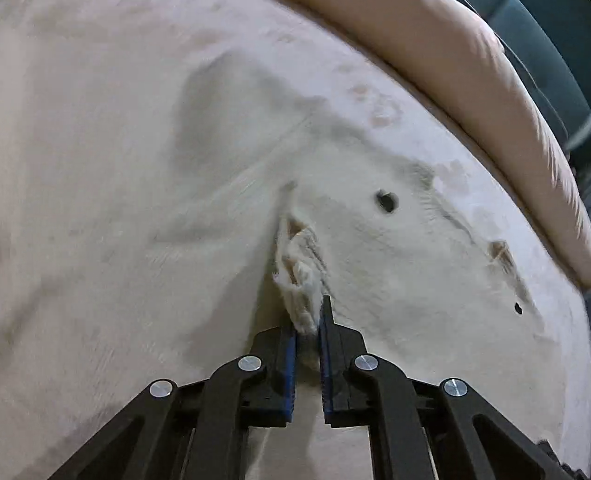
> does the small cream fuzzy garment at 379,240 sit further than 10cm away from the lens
yes
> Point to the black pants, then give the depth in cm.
I don't see the black pants anywhere in the frame.
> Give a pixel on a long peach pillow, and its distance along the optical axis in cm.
472,64, 35.0cm
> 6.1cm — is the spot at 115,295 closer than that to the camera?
no
